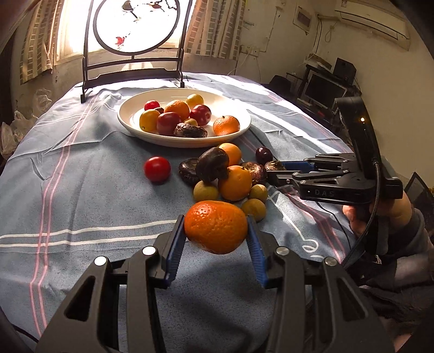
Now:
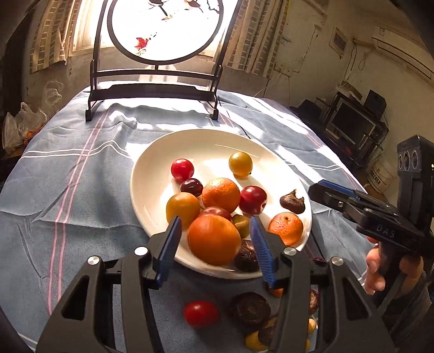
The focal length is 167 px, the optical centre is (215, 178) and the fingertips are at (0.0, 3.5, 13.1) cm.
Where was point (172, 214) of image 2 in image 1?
[142, 119]
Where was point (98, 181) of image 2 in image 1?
[95, 122]
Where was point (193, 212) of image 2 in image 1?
[155, 117]
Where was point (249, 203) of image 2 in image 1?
[196, 114]
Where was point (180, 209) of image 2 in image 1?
[147, 117]
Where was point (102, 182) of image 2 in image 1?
[98, 121]
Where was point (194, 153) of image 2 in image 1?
[162, 103]
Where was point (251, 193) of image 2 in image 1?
[197, 108]
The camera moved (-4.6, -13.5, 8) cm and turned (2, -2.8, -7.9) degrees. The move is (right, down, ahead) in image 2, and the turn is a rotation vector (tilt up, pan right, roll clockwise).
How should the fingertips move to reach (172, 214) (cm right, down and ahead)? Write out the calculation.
Match in image 1: (142, 119)
Lens distortion: too large to triangulate
Depth ≈ 16.3 cm
Right of the camera = (x - centre x) × depth / focal length = (172 - 215) × 16.3 / 167 = -4.2 cm
Down from the camera = (y - centre y) × depth / focal length = (214 - 178) × 16.3 / 167 = 3.5 cm
From the fingertips = (right, down, depth) - fingertips = (-4.2, 3.5, 16.3) - (0.0, 3.5, 13.1) = (-4.2, 0.0, 3.2) cm
Between the fingers? no
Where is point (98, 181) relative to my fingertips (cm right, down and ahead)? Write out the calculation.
Match in image 1: (95, 122)
Lens distortion: too large to triangulate
Depth ≈ 18.7 cm
Right of the camera ≈ -15.9 cm
Down from the camera ≈ 0.4 cm
From the fingertips = (right, down, depth) - fingertips = (-15.9, 0.4, 18.7) - (0.0, 3.5, 13.1) = (-15.9, -3.1, 5.6) cm
Between the fingers? no
